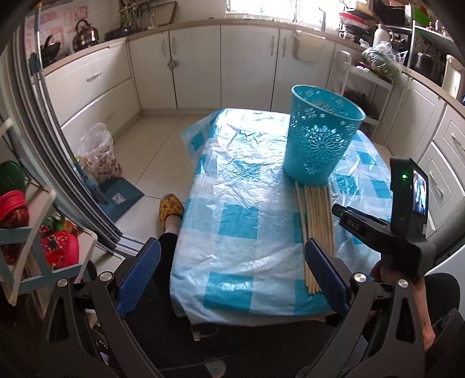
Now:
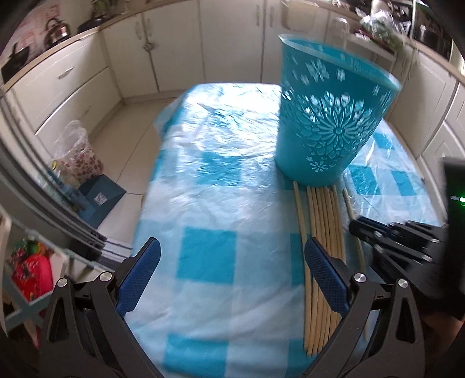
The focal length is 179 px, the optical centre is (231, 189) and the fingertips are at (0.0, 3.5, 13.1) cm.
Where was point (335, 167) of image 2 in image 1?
[322, 171]
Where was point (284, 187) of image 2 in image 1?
[288, 185]
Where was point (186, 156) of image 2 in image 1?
[222, 160]
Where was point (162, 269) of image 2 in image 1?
[207, 228]
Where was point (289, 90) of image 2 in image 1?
[294, 122]
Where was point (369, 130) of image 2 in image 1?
[341, 146]
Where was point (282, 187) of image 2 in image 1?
[287, 185]
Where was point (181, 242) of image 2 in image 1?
[221, 212]
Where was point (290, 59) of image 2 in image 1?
[296, 104]
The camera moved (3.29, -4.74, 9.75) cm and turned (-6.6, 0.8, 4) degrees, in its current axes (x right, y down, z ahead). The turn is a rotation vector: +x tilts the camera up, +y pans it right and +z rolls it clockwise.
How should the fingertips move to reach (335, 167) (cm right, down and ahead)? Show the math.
Same point in image 1: (322, 171)
Lens distortion: too large to triangulate
Depth by eye ≈ 16.4 cm
Right of the camera ≈ 10.9 cm
Down from the camera ≈ -2.3 cm
Offset = (right, down, depth) - fingertips = (10.9, -2.3, 16.4) - (0.0, 3.5, 13.1) = (10.9, -5.8, 3.3) cm
Between the fingers? no
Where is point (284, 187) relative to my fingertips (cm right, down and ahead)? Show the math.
Same point in image 1: (288, 185)
Lens distortion: small
Corrected for the turn = (288, 185) rotated by (6.6, -0.8, -4) degrees = (285, 160)
Disparity in y = 160 - 187 = -27 px
Pixels from centre = 160 - 189 = -29 px
Depth = (focal length · move down - pixels from centre · move ahead) / disparity = (179 · (-4.74) - (-29) · 9.75) / (-27) = (-848.46 - (-282.75)) / (-27) = -565.71 / (-27) = 21.0 cm
Right of the camera ≈ 6.4 cm
Down from the camera ≈ -0.2 cm
Offset = (right, down, depth) - fingertips = (6.4, -0.2, 21.0) - (0.0, 3.5, 13.1) = (6.4, -3.7, 7.9) cm
Between the fingers? no
